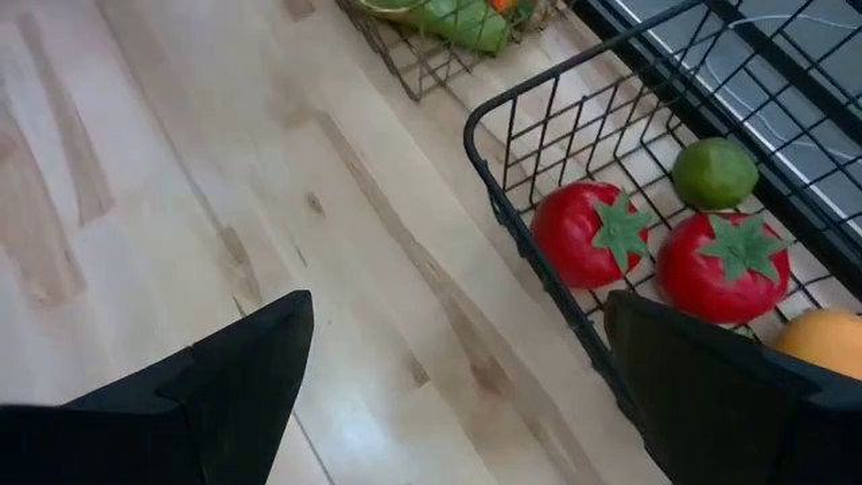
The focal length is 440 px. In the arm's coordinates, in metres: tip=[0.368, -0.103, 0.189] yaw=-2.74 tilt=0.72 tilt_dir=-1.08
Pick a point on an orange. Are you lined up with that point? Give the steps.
Orange: at (818, 338)
Where the gripper would land if lowered straight down: (465, 369)
Offset right in the picture ~ 0.199 m
Offset up in the picture ~ 0.013 m
Picture right, in the arm's axes = (cos(yaw), sin(yaw)) = (cos(-2.74), sin(-2.74)) = (-0.920, -0.391)
Picture up, in the arm's axes = (-sin(yaw), cos(yaw)) = (0.391, -0.920)
Move = offset right * picture right + offset up * picture up = 0.199 * (-0.920, -0.391) + 0.013 * (0.391, -0.920) = (-0.178, -0.090) m
New position = tip + move = (0.368, -0.103) + (-0.178, -0.090) = (0.190, -0.193) m
Length of the move = sqrt((-0.178)**2 + (-0.090)**2) = 0.199 m
Lined up (within 0.02 m)? 0.199 >= 0.02, so no
